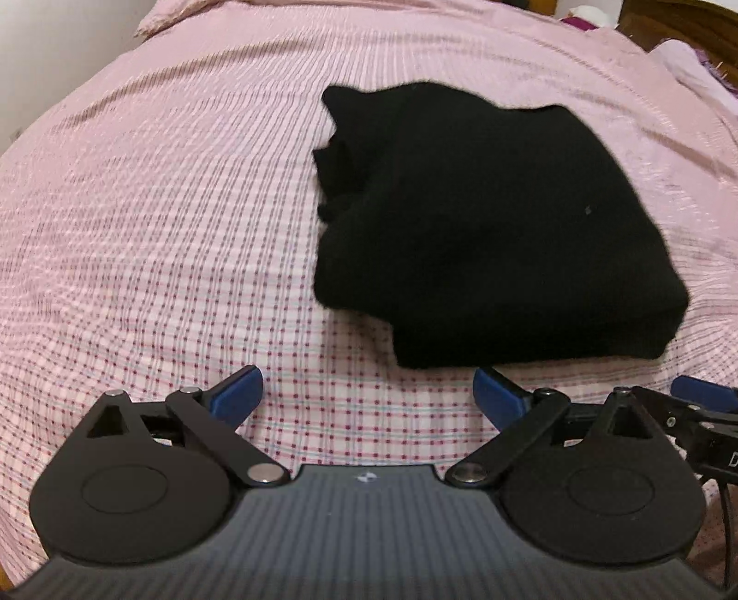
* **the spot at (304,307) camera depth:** 6.7 inches
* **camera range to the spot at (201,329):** 6.5 inches
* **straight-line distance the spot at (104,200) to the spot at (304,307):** 8.1 inches
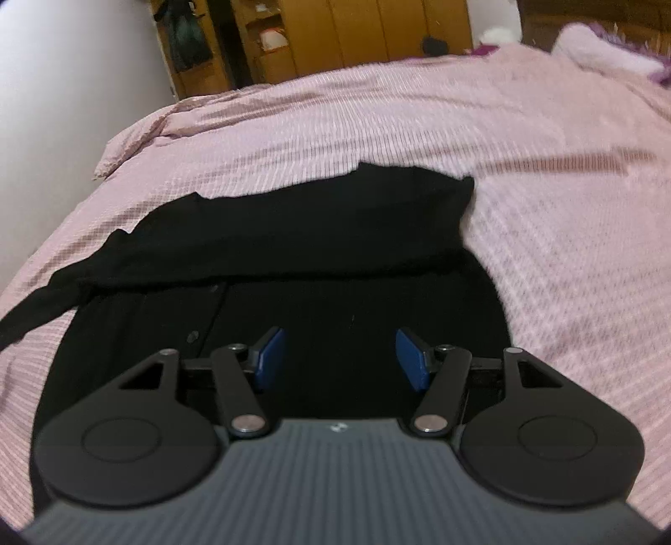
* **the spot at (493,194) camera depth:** 11.7 inches
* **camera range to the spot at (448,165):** 14.0 inches
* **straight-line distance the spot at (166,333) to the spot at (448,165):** 13.9 inches
